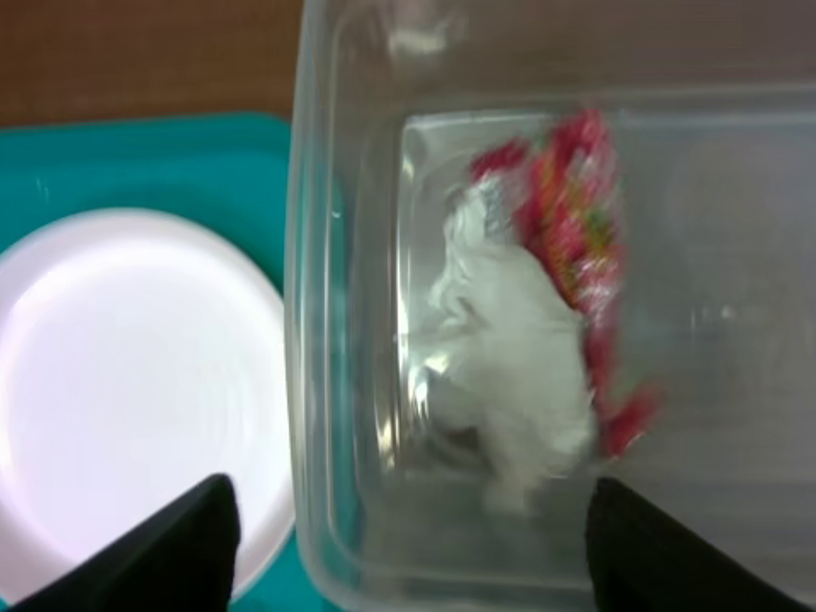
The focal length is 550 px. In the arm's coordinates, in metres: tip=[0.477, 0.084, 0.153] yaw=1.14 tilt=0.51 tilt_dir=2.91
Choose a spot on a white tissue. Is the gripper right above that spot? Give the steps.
White tissue: pixel (507, 334)
Where the gripper would land: (449, 407)
Offset right in the image ≈ 0.024 m
Offset up in the image ≈ 0.032 m
Image right, in the arm's axes = (cos(yaw), sin(yaw)) = (cos(1.14), sin(1.14)) = (0.418, 0.909)
Image up, in the arm's axes = (-sin(yaw), cos(yaw)) = (-0.909, 0.418)
Move = offset right × image right + offset up × image up = 0.024 × (0.418, 0.909) + 0.032 × (-0.909, 0.418) = (-0.019, 0.035) m
Target = tip + move = (0.477, 0.084) + (-0.019, 0.035) = (0.458, 0.119) m
Length of the move = √((-0.019)² + 0.035²) = 0.040 m
Lined up (within 0.02 m)? 0.040 ≥ 0.02, so no
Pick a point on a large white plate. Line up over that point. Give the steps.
Large white plate: pixel (106, 385)
Where the gripper would land: (449, 407)
Offset right in the image ≈ -0.166 m
Offset up in the image ≈ 0.007 m
Image right, in the arm's axes = (cos(yaw), sin(yaw)) = (cos(1.14), sin(1.14)) = (0.418, 0.909)
Image up, in the arm's axes = (-sin(yaw), cos(yaw)) = (-0.909, 0.418)
Move = offset right × image right + offset up × image up = -0.166 × (0.418, 0.909) + 0.007 × (-0.909, 0.418) = (-0.076, -0.148) m
Target = tip + move = (0.477, 0.084) + (-0.076, -0.148) = (0.401, -0.064) m
Length of the move = √((-0.076)² + (-0.148)²) = 0.166 m
Lined up to begin with (within 0.02 m)? 0.166 ≥ 0.02, so no
